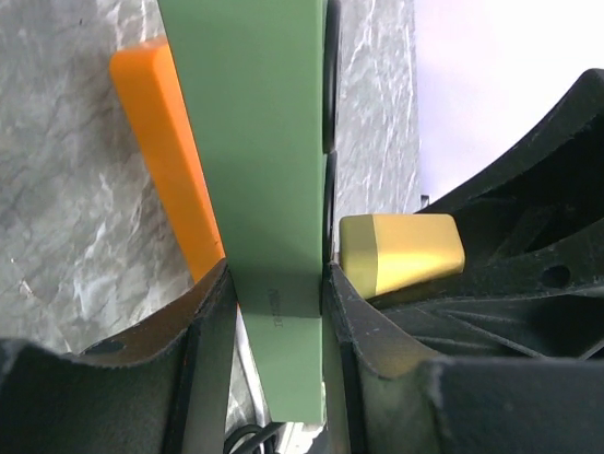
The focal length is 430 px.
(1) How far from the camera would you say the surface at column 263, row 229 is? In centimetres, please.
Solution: 11.8
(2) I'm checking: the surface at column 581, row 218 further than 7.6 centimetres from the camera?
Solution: Yes.
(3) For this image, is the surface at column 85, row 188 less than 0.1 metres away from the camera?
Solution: No.
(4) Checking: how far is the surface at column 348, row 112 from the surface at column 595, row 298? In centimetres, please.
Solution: 33.9
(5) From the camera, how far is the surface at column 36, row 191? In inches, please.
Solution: 7.0
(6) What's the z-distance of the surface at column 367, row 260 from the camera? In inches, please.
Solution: 6.1
